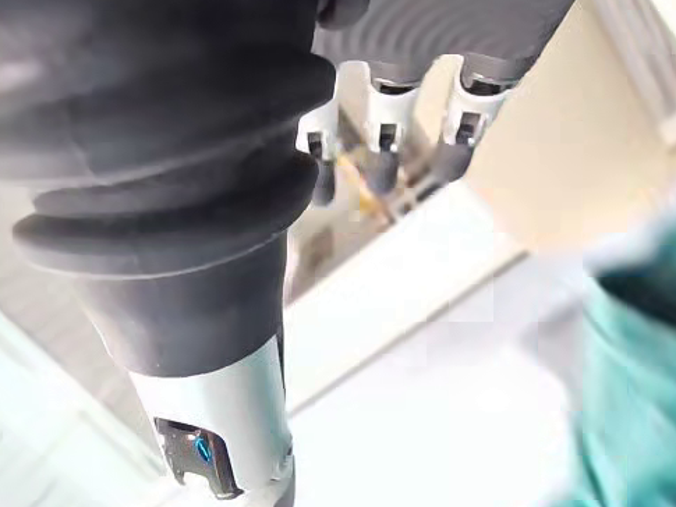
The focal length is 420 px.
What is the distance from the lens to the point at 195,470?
98mm

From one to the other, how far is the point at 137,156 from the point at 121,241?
15 mm

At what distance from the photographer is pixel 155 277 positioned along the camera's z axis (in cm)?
6.9

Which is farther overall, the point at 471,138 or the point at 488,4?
the point at 471,138

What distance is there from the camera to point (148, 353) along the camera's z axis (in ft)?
0.272

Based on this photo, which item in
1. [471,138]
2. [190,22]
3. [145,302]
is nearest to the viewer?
[190,22]

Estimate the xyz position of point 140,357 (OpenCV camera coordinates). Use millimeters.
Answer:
(-39, 21, 84)

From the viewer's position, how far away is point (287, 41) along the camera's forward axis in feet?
0.201

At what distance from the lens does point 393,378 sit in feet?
2.998

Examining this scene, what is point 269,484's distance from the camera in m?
0.107

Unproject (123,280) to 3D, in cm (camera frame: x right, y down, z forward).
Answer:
(-3.5, 0.5, 7.0)

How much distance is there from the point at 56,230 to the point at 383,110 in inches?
4.86

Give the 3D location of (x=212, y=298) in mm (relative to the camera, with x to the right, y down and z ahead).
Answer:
(-23, 8, 78)

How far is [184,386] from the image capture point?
0.285ft

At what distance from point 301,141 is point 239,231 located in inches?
5.38

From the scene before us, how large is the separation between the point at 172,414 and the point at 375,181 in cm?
13.5

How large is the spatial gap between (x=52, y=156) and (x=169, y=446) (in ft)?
0.232

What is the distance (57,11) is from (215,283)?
0.044 meters

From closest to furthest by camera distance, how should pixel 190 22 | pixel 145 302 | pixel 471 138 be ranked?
pixel 190 22 → pixel 145 302 → pixel 471 138

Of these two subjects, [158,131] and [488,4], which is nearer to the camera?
[158,131]

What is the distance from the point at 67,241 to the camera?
0.064m

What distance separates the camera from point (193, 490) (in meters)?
0.102
